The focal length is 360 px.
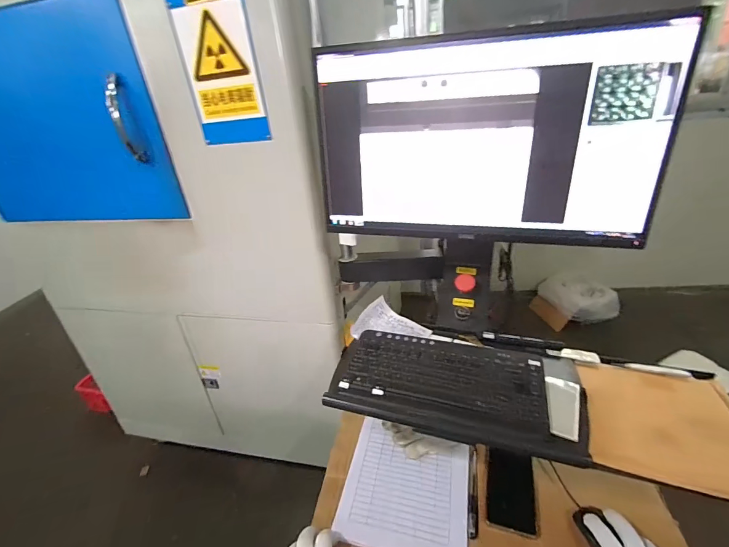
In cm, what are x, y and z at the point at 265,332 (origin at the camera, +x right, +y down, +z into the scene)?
(-36.7, 21.8, 131.6)

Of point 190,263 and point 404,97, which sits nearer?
point 404,97

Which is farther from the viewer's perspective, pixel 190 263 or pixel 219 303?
pixel 219 303

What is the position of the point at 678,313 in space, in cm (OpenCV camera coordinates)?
(147.6, 18.8, 169.6)

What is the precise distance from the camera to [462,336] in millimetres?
690

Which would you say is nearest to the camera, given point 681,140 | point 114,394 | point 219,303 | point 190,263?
point 190,263

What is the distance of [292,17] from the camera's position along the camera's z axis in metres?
0.64

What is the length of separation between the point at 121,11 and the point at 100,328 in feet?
3.32

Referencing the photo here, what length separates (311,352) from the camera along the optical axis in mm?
1423

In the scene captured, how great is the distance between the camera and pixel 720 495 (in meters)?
0.43

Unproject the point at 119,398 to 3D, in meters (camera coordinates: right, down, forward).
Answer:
(-0.972, 0.493, 1.414)

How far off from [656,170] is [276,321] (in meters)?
1.15

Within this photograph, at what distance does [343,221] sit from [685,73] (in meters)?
0.55

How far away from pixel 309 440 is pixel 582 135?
1371 mm

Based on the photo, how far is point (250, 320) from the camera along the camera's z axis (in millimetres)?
1265

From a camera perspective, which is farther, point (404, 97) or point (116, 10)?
point (116, 10)

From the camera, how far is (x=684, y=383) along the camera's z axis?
559 millimetres

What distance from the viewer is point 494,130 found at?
57.4 centimetres

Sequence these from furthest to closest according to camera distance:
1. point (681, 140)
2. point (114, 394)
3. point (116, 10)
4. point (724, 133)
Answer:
point (681, 140) → point (724, 133) → point (114, 394) → point (116, 10)

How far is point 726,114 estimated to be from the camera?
72.67 inches

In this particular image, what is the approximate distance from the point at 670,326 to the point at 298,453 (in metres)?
1.79

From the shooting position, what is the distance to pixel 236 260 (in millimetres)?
1164

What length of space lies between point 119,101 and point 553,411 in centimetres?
101.0
